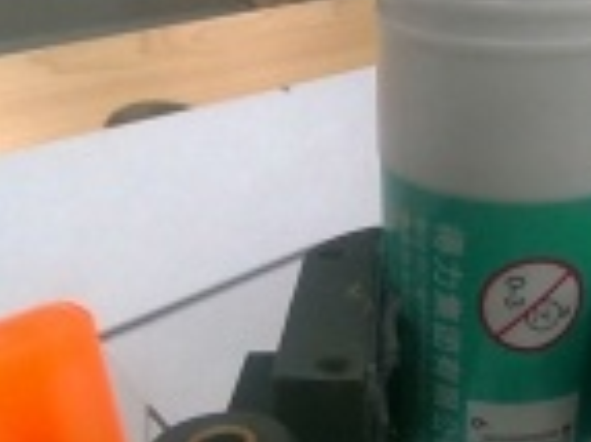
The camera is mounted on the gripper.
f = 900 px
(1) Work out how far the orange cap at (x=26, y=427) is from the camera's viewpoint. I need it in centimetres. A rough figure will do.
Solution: 12 cm
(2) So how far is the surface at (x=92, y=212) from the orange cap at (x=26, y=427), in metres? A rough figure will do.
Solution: 0.21 m
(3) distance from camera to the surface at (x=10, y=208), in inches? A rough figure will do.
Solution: 13 in
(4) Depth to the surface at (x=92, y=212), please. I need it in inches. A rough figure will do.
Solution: 13 in
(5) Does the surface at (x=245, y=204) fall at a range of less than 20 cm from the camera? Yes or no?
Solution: no
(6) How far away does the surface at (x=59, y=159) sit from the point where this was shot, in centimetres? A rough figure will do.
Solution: 36 cm
